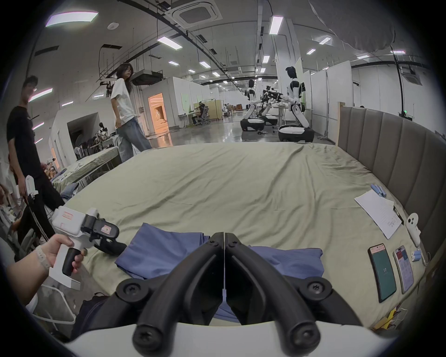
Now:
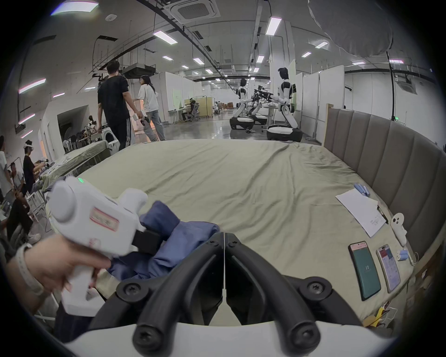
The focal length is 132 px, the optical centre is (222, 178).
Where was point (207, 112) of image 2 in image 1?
[217, 115]
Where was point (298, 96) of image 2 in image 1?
[307, 94]
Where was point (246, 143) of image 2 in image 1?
[261, 146]
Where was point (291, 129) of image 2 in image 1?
[303, 128]
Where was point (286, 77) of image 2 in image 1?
[294, 76]
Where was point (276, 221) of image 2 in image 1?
[299, 227]
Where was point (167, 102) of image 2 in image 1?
[176, 107]
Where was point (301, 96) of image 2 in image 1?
[310, 94]
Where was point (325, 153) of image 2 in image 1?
[340, 153]
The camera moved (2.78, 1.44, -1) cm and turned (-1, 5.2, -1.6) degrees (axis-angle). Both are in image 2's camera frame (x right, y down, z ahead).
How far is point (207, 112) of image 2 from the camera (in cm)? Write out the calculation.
Same point in image 1: (217, 115)
Lens distortion: too large to triangulate
Depth ≈ 735.5 cm
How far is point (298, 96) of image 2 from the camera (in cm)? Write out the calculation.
Same point in image 1: (307, 94)
Lens distortion: too large to triangulate
Depth ≈ 331.1 cm
